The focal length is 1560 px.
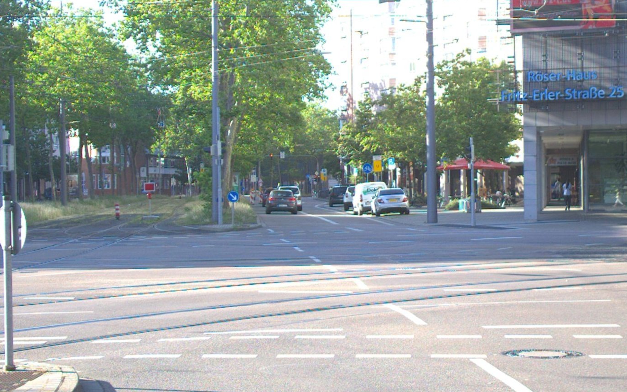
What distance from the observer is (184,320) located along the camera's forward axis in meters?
18.6

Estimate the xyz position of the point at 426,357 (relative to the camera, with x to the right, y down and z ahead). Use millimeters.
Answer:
(1032, 1463, 14281)

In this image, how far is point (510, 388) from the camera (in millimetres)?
12116

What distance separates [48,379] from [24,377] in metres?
0.24

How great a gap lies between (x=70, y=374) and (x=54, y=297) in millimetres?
10864

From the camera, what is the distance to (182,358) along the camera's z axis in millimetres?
14158

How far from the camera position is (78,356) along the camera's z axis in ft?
48.6

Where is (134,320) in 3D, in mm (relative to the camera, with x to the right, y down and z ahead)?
(-2158, 1491, 18897)

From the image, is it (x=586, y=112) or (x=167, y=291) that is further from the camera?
(x=586, y=112)

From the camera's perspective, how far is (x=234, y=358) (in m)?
14.2

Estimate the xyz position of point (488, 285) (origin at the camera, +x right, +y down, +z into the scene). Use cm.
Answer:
(272, 139, 2423)

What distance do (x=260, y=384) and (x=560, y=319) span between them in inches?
255

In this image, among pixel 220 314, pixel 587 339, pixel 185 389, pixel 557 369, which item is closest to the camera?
pixel 185 389

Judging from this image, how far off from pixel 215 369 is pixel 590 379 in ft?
10.5

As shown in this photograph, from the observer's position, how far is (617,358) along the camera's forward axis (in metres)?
14.0

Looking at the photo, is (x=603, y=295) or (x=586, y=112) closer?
(x=603, y=295)

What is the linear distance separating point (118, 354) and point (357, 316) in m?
4.75

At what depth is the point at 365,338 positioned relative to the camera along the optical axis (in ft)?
52.8

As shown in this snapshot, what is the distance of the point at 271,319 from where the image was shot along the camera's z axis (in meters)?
18.7

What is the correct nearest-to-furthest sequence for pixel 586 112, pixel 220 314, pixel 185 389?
1. pixel 185 389
2. pixel 220 314
3. pixel 586 112

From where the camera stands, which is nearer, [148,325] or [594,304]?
[148,325]

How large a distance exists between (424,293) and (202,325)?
541 cm

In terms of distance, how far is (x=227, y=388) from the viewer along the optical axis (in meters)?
12.0
